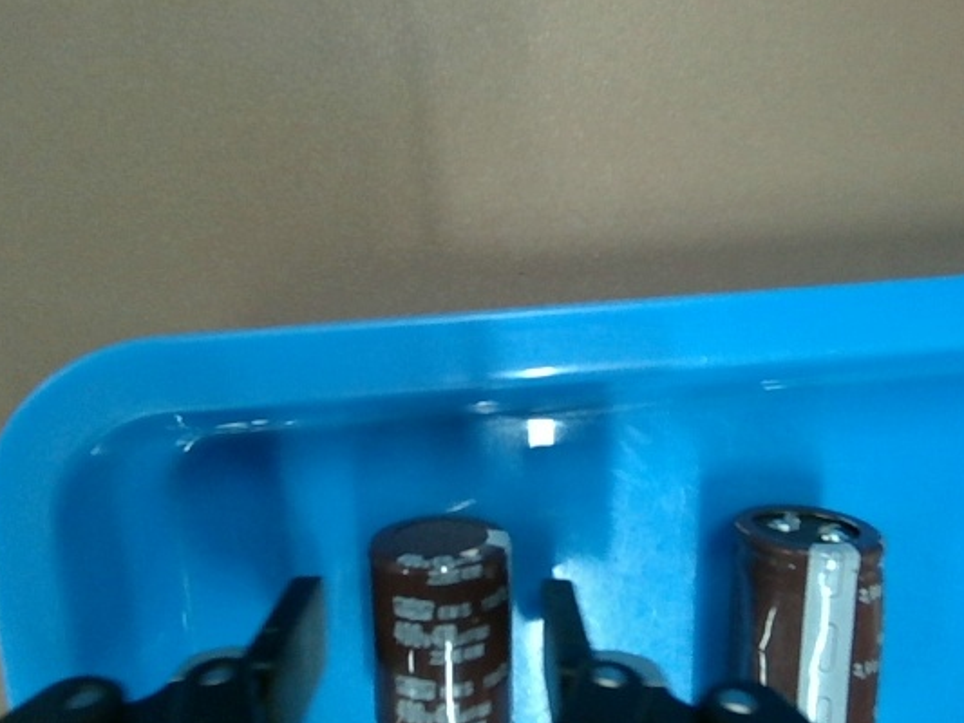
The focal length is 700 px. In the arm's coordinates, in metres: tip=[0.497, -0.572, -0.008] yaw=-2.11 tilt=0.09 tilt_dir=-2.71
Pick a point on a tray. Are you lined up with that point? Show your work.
Tray: at (185, 472)
Going straight down, the gripper lands at: (430, 641)
Gap right in the image ≈ -0.053 m
Gap up in the image ≈ 0.043 m
Image right, in the arm's axes = (cos(yaw), sin(yaw)) = (cos(-2.11), sin(-2.11)) = (-0.513, -0.858)
Image up, in the arm's axes = (-sin(yaw), cos(yaw)) = (0.858, -0.513)
Move = gap right · image right + gap up · image up = -0.053 · (-0.513, -0.858) + 0.043 · (0.858, -0.513) = (0.064, 0.023) m
Goal = tip + move = (0.497, -0.572) + (0.064, 0.023) = (0.561, -0.549) m
Distance to move = √(0.064² + 0.023²) = 0.068 m
Lined up (within 0.02 m)? 0.068 ≥ 0.02, so no
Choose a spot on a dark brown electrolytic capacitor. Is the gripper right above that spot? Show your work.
Dark brown electrolytic capacitor: at (442, 608)
Going straight down, the gripper lands at: (430, 641)
Gap right in the image ≈ 0.003 m
Gap up in the image ≈ 0.023 m
Image right, in the arm's axes = (cos(yaw), sin(yaw)) = (cos(-2.11), sin(-2.11)) = (-0.513, -0.858)
Image up, in the arm's axes = (-sin(yaw), cos(yaw)) = (0.858, -0.513)
Move = gap right · image right + gap up · image up = 0.003 · (-0.513, -0.858) + 0.023 · (0.858, -0.513) = (0.018, -0.014) m
Goal = tip + move = (0.497, -0.572) + (0.018, -0.014) = (0.515, -0.586) m
Distance to move = √(0.018² + (-0.014)²) = 0.023 m
Lined up (within 0.02 m)? 0.023 ≥ 0.02, so no
